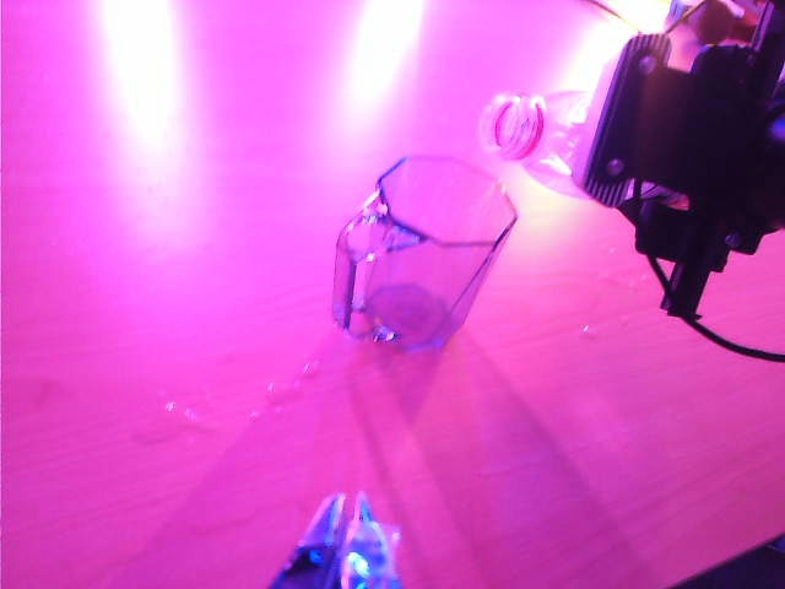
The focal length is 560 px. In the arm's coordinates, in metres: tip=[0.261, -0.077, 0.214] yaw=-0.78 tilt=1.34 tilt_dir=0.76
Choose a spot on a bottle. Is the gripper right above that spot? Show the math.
Bottle: at (532, 129)
Spot straight below the gripper: below the image
Gap right in the image ≈ 0.083 m
Gap up in the image ≈ 0.242 m
Image right, in the arm's axes = (cos(yaw), sin(yaw)) = (cos(-0.78), sin(-0.78)) = (0.711, -0.703)
Image up, in the arm's axes = (-sin(yaw), cos(yaw)) = (0.703, 0.711)
Move = gap right * image right + gap up * image up = 0.083 * (0.711, -0.703) + 0.242 * (0.703, 0.711) = (0.229, 0.114) m
Target = tip + move = (0.261, -0.077) + (0.229, 0.114) = (0.490, 0.037) m
Distance to move = sqrt(0.229^2 + 0.114^2) = 0.256 m
Lined up (within 0.02 m)? 0.256 >= 0.02, so no
